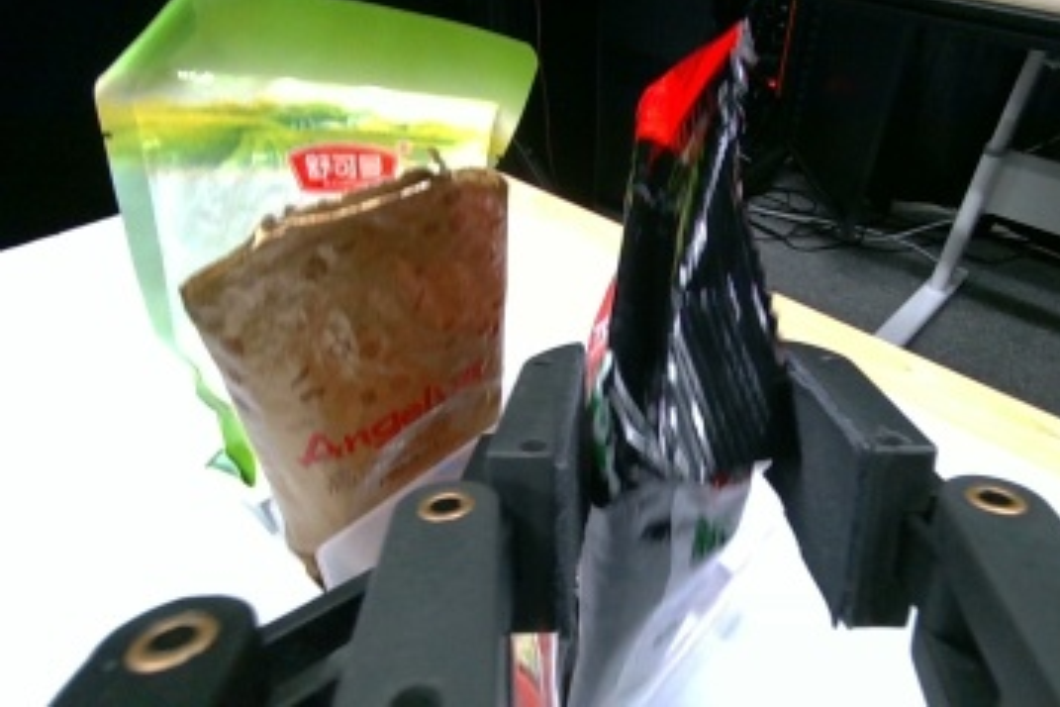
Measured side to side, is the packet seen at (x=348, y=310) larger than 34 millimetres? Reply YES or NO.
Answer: YES
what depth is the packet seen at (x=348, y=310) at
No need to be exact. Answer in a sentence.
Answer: From the viewpoint of this photo, the packet seen at (x=348, y=310) is 168 millimetres away.
